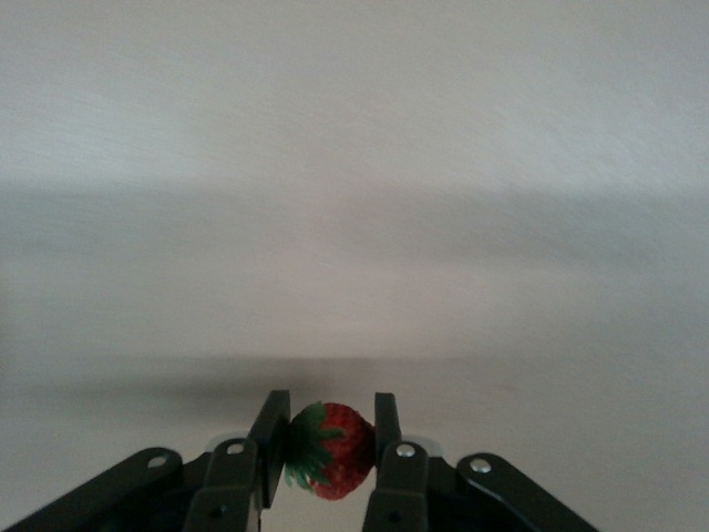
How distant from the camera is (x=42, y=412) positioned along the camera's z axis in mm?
194

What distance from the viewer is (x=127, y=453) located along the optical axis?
0.199 meters

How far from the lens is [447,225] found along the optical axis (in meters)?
0.185

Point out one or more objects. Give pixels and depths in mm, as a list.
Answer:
- strawberry (330, 450): 147 mm

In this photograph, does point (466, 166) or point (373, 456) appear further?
point (466, 166)

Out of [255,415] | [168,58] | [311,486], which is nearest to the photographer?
[311,486]

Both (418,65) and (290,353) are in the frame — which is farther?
(290,353)

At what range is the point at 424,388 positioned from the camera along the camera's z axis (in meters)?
0.198

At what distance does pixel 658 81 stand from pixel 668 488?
192 mm

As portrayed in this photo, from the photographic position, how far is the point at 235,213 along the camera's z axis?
18.1cm

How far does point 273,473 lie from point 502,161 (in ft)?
0.484

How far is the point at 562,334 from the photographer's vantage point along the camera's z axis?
0.195m

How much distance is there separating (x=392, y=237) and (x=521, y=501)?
113 millimetres

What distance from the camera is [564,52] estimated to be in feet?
0.568

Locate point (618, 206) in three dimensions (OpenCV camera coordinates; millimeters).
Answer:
(113, -28, 185)

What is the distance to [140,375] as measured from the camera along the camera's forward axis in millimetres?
193

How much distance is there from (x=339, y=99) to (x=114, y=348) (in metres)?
0.146

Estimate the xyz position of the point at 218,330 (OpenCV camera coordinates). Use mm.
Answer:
(-62, 27, 190)
